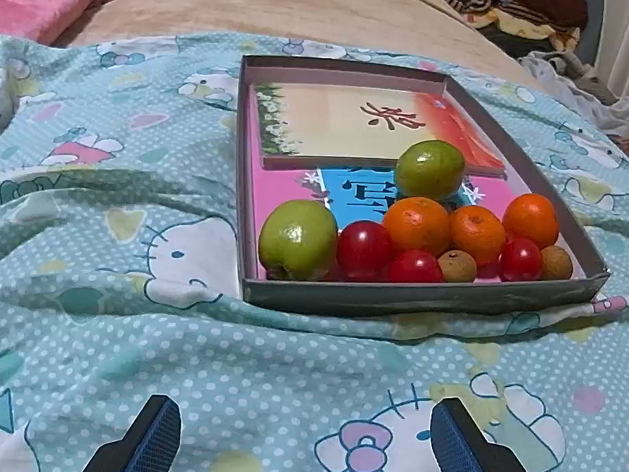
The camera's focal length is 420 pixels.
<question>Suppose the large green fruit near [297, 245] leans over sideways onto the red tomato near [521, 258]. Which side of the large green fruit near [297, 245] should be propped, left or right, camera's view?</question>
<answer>right</answer>
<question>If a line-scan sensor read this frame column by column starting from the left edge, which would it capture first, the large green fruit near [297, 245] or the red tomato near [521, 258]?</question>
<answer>the large green fruit</answer>
